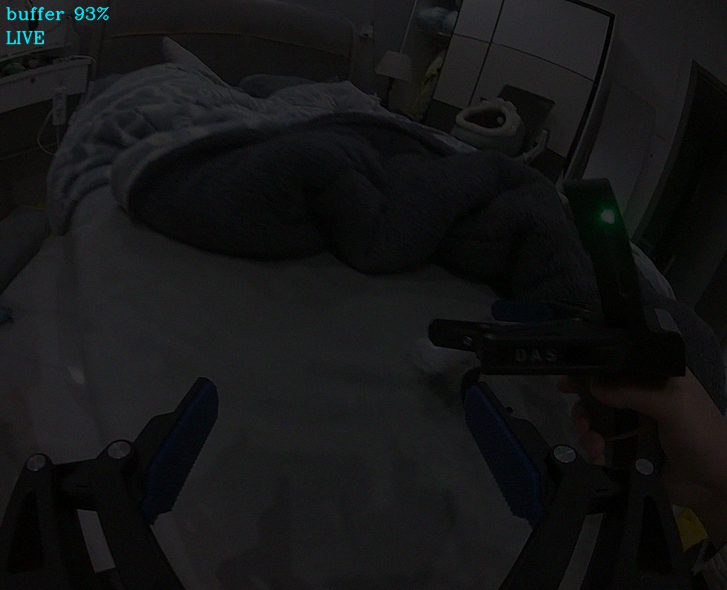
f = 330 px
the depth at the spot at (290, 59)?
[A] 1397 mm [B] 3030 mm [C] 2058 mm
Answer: [A] 1397 mm
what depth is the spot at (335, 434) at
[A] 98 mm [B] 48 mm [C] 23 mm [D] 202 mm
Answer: [D] 202 mm
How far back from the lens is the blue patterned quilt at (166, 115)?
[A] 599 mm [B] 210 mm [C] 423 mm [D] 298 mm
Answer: [C] 423 mm
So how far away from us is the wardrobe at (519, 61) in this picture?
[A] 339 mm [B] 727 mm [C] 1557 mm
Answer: [C] 1557 mm
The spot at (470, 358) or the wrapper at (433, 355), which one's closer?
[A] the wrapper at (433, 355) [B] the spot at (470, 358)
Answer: [A] the wrapper at (433, 355)
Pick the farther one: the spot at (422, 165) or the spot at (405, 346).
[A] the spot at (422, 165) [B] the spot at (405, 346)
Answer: [A] the spot at (422, 165)
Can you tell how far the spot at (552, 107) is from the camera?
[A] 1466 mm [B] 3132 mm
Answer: [A] 1466 mm
